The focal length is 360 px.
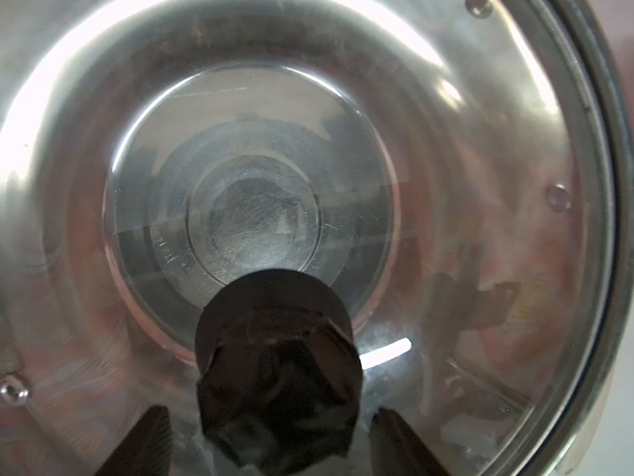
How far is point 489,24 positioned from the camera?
0.427 ft

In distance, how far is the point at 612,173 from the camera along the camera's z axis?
0.141m

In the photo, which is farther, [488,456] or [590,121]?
[488,456]

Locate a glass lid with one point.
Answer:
(35, 134)

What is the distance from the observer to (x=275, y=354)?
0.247ft

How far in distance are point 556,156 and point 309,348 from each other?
127mm

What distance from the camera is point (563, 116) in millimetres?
140

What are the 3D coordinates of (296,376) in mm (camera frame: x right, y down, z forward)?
(-5, 27, 76)

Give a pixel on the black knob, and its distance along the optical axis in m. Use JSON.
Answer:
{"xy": [276, 367], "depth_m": 0.075}

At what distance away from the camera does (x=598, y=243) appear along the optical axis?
151mm

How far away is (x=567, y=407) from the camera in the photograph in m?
0.160

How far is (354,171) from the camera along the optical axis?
0.237 meters

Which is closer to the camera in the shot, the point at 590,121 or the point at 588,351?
the point at 590,121

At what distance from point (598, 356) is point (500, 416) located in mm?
47

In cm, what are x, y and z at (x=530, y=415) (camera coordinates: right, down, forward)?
(8.9, 7.1, 16.8)

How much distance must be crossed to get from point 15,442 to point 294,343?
148 mm

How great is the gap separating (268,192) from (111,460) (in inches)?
6.95

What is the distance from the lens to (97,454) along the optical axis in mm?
162

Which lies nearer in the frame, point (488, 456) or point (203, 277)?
point (488, 456)
